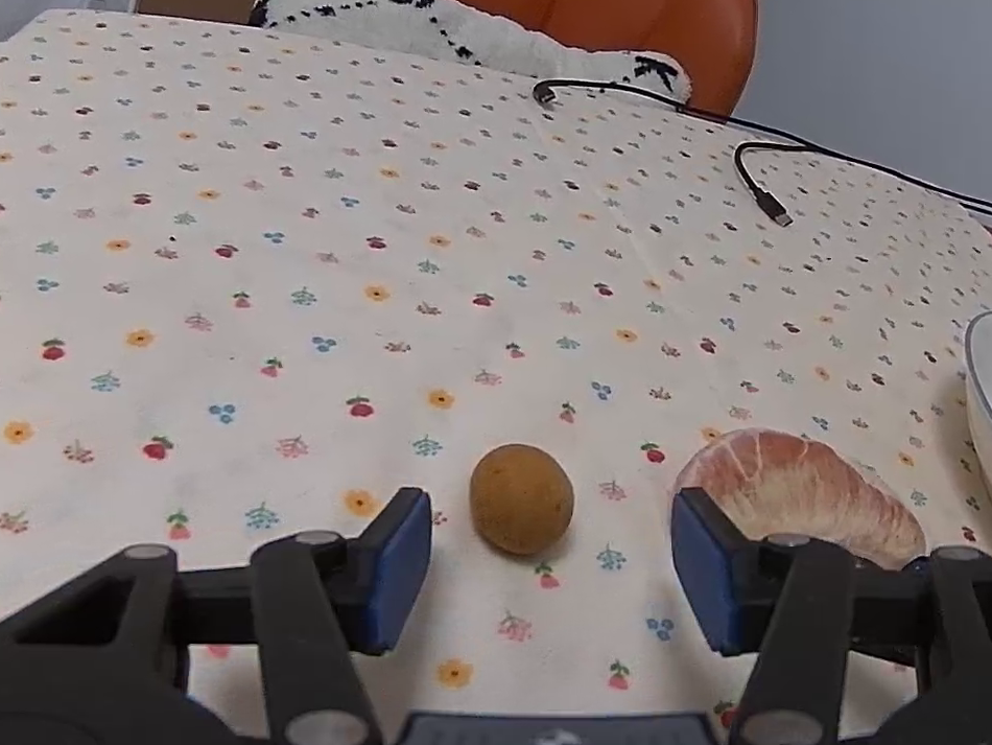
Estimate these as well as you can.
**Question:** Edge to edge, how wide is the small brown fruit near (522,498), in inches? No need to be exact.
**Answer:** 1 inch

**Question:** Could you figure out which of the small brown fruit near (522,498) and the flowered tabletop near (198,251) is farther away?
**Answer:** The flowered tabletop

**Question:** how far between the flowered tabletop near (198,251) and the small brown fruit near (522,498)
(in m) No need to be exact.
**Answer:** 0.14 metres

